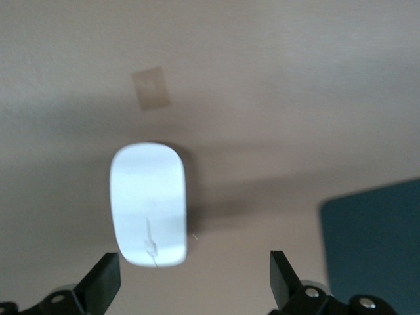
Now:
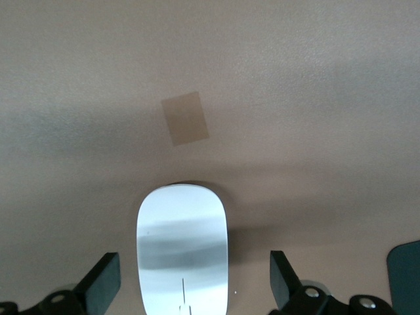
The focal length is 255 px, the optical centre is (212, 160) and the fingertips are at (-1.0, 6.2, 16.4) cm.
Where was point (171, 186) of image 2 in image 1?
[140, 144]
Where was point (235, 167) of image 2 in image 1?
[193, 130]
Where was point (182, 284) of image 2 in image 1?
[146, 222]
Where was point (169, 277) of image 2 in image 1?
[137, 220]
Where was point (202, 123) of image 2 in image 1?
[165, 92]
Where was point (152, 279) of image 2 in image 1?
[124, 221]
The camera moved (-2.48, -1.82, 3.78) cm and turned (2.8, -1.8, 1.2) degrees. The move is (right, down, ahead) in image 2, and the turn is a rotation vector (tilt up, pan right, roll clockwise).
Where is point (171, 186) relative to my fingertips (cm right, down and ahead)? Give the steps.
In image 1: (140, 144)
Lens distortion: small
With the camera's turn undone = (140, 144) rotated by (-2.8, 1.8, -1.2) degrees = (149, 158)
Disparity in y = 158 - 186 = -28 px
Pixels from centre = 158 - 160 = -2 px
Depth = (focal length * move down - pixels from centre * move ahead) / disparity = (255 * (-1.82) - (-2) * 3.78) / (-28) = (-464.1 - (-7.56)) / (-28) = -456.54 / (-28) = 16.3 cm
Right of the camera = (x - centre x) * depth / focal length = (171 - 212) * 16.3 / 255 = -2.6 cm
Down from the camera = (y - centre y) * depth / focal length = (186 - 160) * 16.3 / 255 = 1.7 cm
From the fingertips = (right, down, depth) - fingertips = (-2.6, 1.7, 16.3) - (-1.0, 6.2, 16.4) = (-1.6, -4.5, -0.1) cm
Between the fingers? no
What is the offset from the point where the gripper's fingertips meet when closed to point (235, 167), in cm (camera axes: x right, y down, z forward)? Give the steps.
In image 1: (193, 130)
Lens distortion: small
With the camera's turn undone = (193, 130) rotated by (-2.8, 1.8, -1.2) degrees = (201, 143)
Disparity in x = 201 - 235 = -34 px
Pixels from centre = 201 - 212 = -11 px
Depth = (focal length * move right - pixels from centre * move ahead) / disparity = (255 * (-2.48) - (-11) * 3.78) / (-34) = (-632.4 - (-41.58)) / (-34) = -590.82 / (-34) = 17.4 cm
Right of the camera = (x - centre x) * depth / focal length = (235 - 212) * 17.4 / 255 = 1.6 cm
Down from the camera = (y - centre y) * depth / focal length = (167 - 160) * 17.4 / 255 = 0.5 cm
From the fingertips = (right, down, depth) - fingertips = (1.6, 0.5, 17.4) - (-1.0, 6.2, 16.4) = (2.6, -5.7, 1.0) cm
Between the fingers? no
